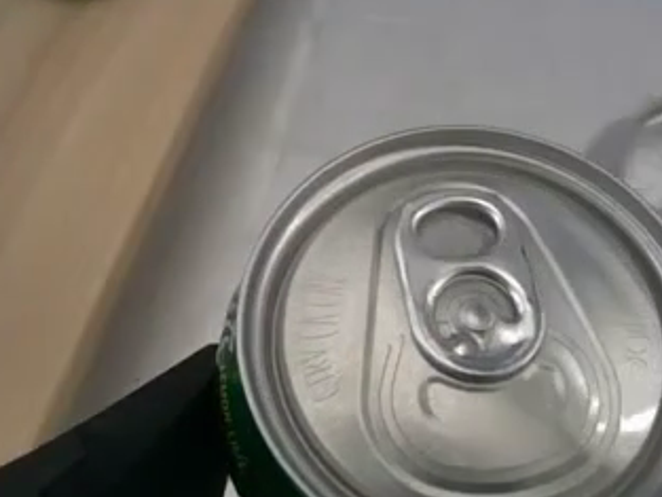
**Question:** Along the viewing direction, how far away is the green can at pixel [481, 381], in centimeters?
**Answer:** Its depth is about 7.6 cm.

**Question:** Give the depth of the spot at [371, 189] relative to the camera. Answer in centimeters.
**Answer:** 8.8 cm from the camera.

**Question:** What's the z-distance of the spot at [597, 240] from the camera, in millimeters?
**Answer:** Looks like 85 mm.

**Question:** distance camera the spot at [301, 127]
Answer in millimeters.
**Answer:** Somewhere near 304 mm.

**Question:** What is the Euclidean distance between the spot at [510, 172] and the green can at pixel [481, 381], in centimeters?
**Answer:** Close to 2.9 cm.

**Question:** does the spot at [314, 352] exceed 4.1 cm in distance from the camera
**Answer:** yep

